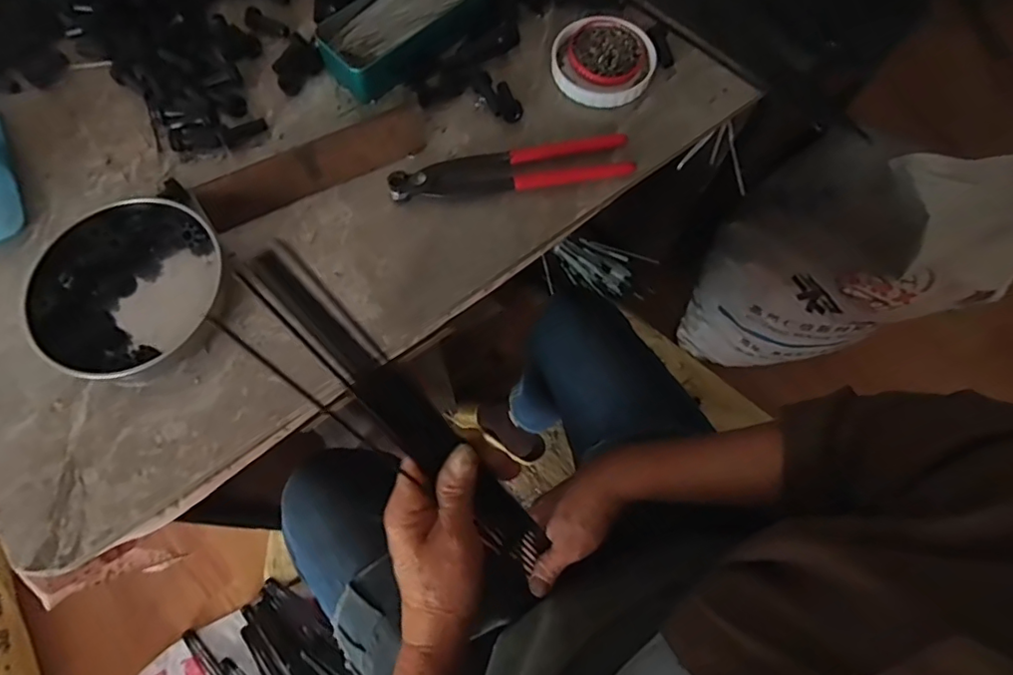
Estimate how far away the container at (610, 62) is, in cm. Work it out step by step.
Endpoints: (550, 62), (657, 62)
True size ≈ 9.4 cm
Size in the image = 657 - 550 = 107 px
Focal length ≈ 570 px
Depth = focal length * true size / size in the image = 570 * 9.4 / 107 = 50.1 cm
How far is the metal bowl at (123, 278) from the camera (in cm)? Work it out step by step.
Endpoints: (24, 290), (219, 290)
True size ≈ 14.4 cm
Size in the image = 219 - 24 = 195 px
Depth = focal length * true size / size in the image = 570 * 14.4 / 195 = 42.1 cm
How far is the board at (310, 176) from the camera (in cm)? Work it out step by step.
Endpoints: (203, 211), (425, 119)
True size ≈ 19.3 cm
Size in the image = sqrt((425 - 203)^2 + (211 - 119)^2) = 240 px
Depth = focal length * true size / size in the image = 570 * 19.3 / 240 = 45.8 cm
